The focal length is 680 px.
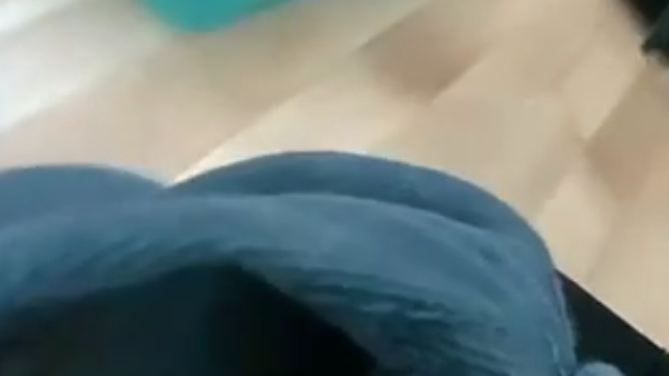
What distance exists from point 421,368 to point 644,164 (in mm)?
476

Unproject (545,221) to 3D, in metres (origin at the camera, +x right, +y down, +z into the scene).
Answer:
(0.131, 0.021, 0.409)

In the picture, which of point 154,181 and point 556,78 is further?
point 556,78

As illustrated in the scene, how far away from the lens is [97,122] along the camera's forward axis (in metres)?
0.294

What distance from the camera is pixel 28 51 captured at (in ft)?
0.958

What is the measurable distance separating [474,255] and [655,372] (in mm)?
31

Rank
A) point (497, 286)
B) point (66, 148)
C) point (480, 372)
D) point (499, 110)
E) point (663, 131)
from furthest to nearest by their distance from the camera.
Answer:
point (663, 131)
point (499, 110)
point (66, 148)
point (497, 286)
point (480, 372)

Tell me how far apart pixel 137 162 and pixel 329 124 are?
97 millimetres

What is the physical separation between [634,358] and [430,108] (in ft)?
1.075

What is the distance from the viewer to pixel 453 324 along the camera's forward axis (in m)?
0.079

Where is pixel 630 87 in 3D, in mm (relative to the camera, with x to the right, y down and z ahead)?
(238, -82, 519)

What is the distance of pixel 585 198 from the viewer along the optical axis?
1.433ft

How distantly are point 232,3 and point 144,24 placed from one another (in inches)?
1.73

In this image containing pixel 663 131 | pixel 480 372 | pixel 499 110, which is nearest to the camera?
pixel 480 372

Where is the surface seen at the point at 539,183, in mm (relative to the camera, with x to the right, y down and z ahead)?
(130, -3, 418)

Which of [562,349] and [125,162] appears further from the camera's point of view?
[125,162]

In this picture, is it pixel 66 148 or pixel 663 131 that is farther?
pixel 663 131

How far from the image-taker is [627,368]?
70mm

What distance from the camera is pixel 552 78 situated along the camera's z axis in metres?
0.467

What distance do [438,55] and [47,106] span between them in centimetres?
22.3

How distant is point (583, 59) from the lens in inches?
19.61

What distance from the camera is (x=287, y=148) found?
0.333 m

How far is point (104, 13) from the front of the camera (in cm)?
31.4
